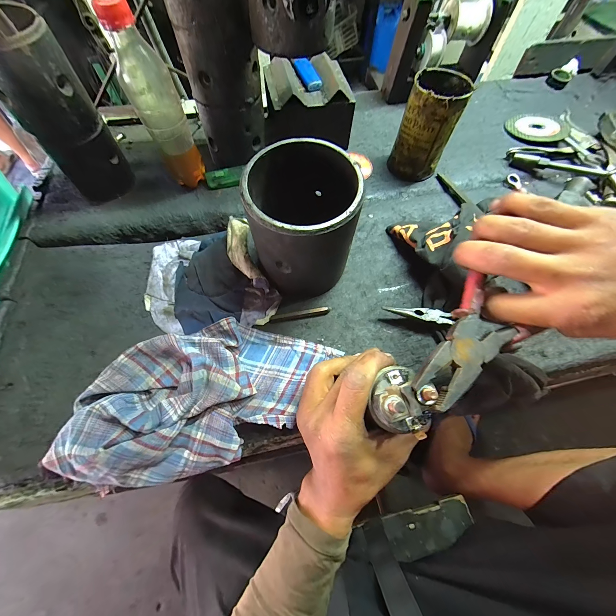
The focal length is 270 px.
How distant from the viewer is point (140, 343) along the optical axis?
26.7cm

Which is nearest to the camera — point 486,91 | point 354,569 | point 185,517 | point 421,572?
point 421,572

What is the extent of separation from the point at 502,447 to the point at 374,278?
1130 mm

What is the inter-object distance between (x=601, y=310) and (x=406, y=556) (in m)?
0.513

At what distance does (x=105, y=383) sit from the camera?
25.2cm

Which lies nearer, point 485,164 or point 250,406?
point 250,406

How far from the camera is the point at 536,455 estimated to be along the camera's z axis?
40.9 cm

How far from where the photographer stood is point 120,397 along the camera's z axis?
10.01 inches

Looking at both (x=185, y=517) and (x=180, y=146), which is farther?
(x=185, y=517)

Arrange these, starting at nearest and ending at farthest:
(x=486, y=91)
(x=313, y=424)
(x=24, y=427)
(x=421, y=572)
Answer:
1. (x=313, y=424)
2. (x=24, y=427)
3. (x=421, y=572)
4. (x=486, y=91)

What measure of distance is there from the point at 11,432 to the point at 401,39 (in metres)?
0.734

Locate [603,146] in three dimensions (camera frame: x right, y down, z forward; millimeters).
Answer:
(510, -279, 459)

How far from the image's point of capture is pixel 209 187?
0.399m

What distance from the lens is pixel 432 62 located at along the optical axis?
45.6cm

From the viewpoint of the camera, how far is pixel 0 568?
870 mm

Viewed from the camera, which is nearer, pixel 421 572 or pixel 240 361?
pixel 240 361

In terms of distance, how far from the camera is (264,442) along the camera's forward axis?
0.934ft

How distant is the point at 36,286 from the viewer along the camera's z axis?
0.324 m

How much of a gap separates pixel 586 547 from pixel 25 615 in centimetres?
140.7

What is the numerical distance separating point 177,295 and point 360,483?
0.278 meters

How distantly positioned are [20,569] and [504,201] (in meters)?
1.556

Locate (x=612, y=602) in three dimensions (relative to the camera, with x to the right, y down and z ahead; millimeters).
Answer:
(277, 268, 242)

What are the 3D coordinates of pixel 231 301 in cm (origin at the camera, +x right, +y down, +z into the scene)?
(-9.1, -0.8, 32.0)
